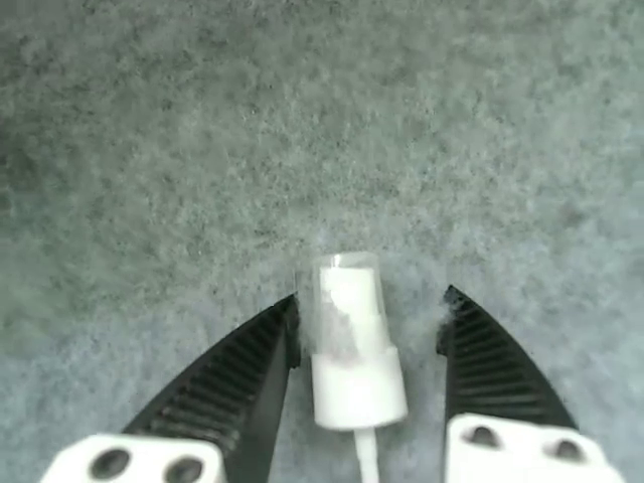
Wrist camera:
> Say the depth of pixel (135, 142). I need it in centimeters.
15.2 cm
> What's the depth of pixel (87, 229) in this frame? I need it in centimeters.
15.2 cm
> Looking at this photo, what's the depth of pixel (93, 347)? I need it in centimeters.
14.9 cm
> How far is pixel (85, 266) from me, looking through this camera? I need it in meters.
0.151 m
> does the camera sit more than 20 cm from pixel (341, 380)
No
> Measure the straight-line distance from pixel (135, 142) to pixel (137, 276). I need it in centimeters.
4.5 cm
